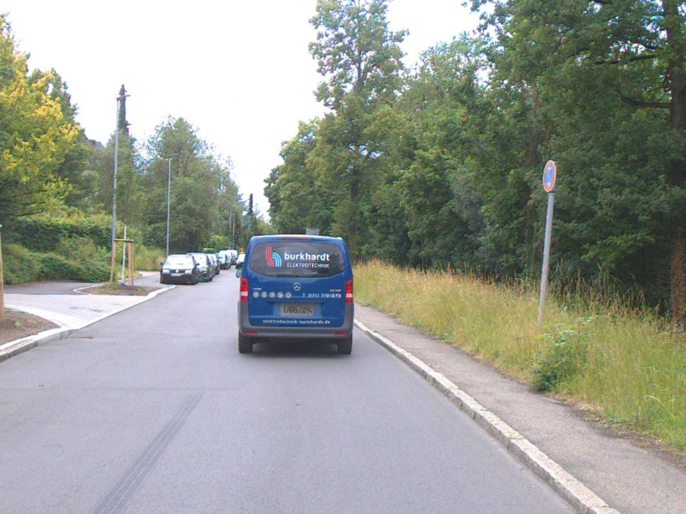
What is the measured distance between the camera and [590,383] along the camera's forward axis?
11.1 m

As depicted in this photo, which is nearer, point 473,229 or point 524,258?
point 524,258

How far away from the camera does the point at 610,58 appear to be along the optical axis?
29197 mm

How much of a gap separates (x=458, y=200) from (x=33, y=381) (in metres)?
34.1

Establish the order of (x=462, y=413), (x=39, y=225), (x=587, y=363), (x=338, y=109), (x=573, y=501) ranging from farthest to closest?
(x=338, y=109), (x=39, y=225), (x=587, y=363), (x=462, y=413), (x=573, y=501)

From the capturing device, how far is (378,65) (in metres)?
67.1

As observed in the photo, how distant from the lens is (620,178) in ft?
87.3

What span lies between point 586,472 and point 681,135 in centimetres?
2100

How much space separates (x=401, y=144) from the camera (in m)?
71.1

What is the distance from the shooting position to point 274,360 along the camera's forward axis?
16.1 m

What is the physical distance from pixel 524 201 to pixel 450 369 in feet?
70.2

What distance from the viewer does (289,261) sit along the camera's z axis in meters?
14.8

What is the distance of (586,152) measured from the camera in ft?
89.5

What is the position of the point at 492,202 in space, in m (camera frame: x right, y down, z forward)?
(5.83, -2.03, 38.10)

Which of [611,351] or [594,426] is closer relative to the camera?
[594,426]

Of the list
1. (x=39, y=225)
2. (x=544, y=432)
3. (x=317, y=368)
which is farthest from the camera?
(x=39, y=225)

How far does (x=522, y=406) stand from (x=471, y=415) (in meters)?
0.92

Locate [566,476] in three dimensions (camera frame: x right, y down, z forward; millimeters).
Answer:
(1646, 1537, 7185)

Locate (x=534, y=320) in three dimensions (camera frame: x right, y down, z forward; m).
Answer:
(2.93, 0.93, 14.89)

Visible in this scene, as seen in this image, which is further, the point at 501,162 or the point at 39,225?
the point at 39,225

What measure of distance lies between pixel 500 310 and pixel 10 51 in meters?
24.0

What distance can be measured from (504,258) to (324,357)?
86.4 feet

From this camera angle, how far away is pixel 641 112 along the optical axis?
84.7 feet
